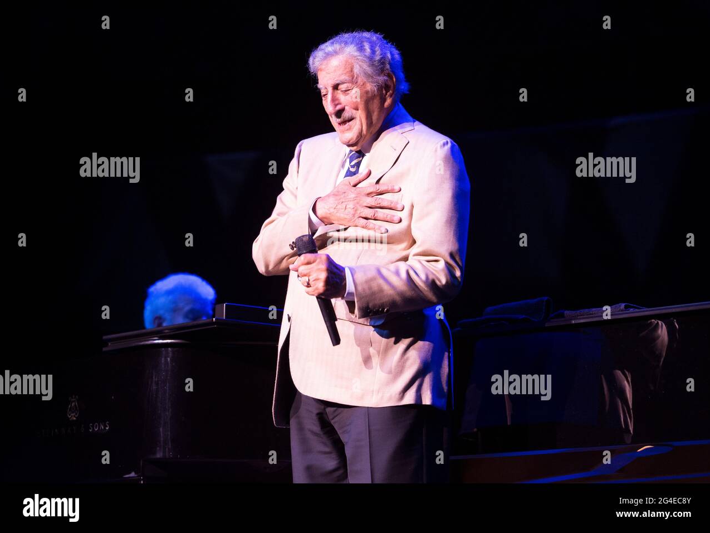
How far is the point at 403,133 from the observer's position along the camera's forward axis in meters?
2.25

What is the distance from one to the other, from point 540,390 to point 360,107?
4.01ft

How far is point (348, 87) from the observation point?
220 cm

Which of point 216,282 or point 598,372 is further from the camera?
point 216,282

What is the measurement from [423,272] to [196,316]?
2392mm

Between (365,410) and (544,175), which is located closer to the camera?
(365,410)

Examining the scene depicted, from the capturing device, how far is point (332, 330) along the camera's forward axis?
2.02 m

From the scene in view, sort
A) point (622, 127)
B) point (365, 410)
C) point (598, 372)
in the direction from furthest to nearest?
point (622, 127) → point (598, 372) → point (365, 410)

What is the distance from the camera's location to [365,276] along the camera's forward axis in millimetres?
2023

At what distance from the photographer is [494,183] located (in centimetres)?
537

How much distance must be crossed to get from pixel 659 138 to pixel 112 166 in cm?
335

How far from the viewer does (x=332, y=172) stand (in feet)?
7.72

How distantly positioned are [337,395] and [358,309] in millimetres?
224

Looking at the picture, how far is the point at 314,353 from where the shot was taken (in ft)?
7.00

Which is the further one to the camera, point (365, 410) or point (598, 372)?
point (598, 372)

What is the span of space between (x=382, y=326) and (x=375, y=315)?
6 centimetres

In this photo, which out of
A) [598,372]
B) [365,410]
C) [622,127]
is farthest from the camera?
[622,127]

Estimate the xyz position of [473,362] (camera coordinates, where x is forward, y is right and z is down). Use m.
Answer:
(3.06, 0.43, 0.35)

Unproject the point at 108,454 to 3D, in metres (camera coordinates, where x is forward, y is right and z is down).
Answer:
(2.94, -0.87, 0.66)

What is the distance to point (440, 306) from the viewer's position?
2240mm

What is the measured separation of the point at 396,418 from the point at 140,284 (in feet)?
13.5

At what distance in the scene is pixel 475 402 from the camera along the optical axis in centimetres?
301

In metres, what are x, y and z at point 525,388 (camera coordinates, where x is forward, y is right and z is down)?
(2.87, 0.59, 0.42)
